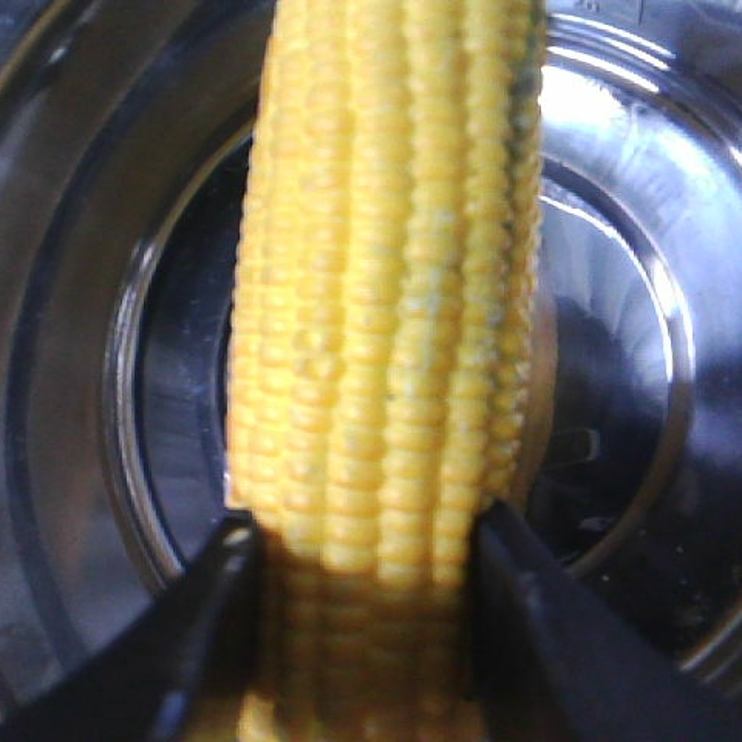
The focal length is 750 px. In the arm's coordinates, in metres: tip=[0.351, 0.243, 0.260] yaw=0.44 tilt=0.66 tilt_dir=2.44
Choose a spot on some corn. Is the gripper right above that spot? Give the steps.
Corn: pixel (388, 279)
Where the gripper would land: (359, 560)
Offset right in the picture: about 0.013 m
Offset up in the picture: about 0.036 m
Picture right, in the arm's axes = (cos(yaw), sin(yaw)) = (cos(0.44), sin(0.44)) = (0.905, 0.426)
Picture up, in the arm's axes = (-sin(yaw), cos(yaw)) = (-0.426, 0.905)
Move = offset right * picture right + offset up * picture up = 0.013 * (0.905, 0.426) + 0.036 * (-0.426, 0.905) = (-0.004, 0.038) m
Goal = tip + move = (0.351, 0.243) + (-0.004, 0.038) = (0.347, 0.281) m
Length of the move = sqrt((-0.004)^2 + 0.038^2) = 0.038 m
Lined up (within 0.02 m)? 0.038 >= 0.02, so no
